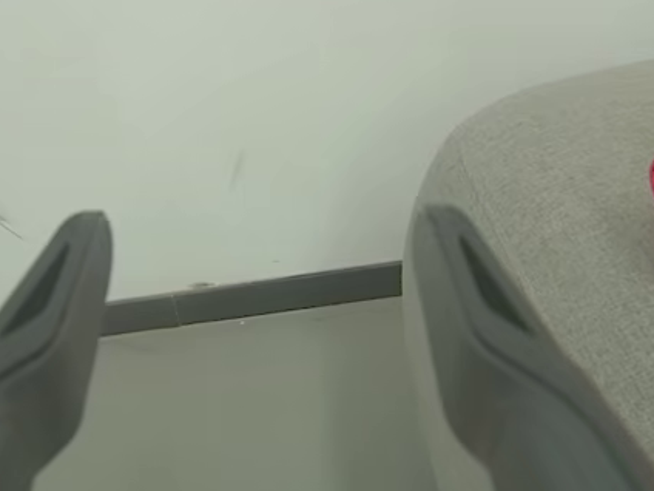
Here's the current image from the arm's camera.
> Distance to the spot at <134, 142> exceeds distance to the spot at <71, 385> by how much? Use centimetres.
67.9
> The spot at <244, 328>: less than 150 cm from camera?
Yes.
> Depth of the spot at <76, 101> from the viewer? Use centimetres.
73.6
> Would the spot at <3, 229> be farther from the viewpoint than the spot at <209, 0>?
Yes.
